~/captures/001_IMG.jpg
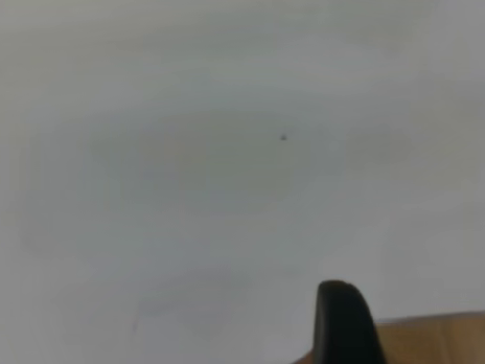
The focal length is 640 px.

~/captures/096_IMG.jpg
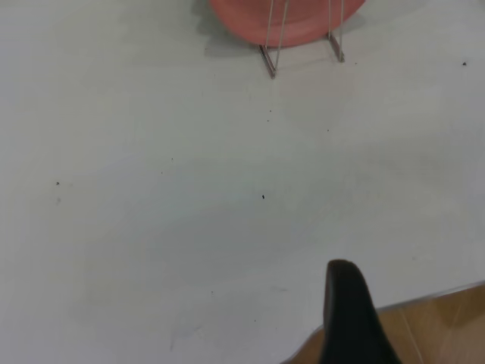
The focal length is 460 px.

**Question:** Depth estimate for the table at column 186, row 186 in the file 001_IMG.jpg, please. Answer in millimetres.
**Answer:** 434 millimetres

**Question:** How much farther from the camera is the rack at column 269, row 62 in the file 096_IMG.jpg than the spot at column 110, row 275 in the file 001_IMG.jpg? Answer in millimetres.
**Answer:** 135 millimetres

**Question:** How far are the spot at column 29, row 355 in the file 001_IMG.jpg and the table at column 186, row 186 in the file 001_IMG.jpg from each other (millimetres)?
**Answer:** 146 millimetres

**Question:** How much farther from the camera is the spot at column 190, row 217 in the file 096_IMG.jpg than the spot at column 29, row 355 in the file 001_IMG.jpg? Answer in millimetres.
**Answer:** 63 millimetres

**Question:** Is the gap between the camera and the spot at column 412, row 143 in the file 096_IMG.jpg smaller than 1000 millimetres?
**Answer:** yes

